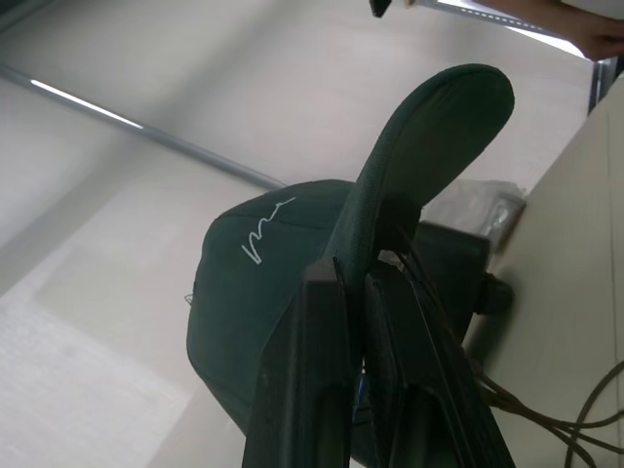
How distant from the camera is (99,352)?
2.462 ft

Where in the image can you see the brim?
(429,147)

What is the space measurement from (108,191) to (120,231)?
0.404 feet

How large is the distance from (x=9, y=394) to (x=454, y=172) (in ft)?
2.88

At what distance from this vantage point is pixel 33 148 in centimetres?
97.6

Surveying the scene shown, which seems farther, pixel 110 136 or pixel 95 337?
pixel 110 136

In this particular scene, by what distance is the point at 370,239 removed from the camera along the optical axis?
8.9cm

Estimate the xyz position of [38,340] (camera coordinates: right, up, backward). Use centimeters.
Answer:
(-53.6, -20.9, -74.3)

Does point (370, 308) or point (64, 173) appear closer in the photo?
point (370, 308)

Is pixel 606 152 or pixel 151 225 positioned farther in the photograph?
pixel 151 225

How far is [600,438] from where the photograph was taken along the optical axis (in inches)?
10.94

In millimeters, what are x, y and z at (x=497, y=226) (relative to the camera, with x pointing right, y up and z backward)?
(339, 15, -699)

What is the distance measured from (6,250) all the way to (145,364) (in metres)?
0.42

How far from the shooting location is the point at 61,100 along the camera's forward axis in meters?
1.07

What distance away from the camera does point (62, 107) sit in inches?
41.52

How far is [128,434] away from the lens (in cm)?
69.3

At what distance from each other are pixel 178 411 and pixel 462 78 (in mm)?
793

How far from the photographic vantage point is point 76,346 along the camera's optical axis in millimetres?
750
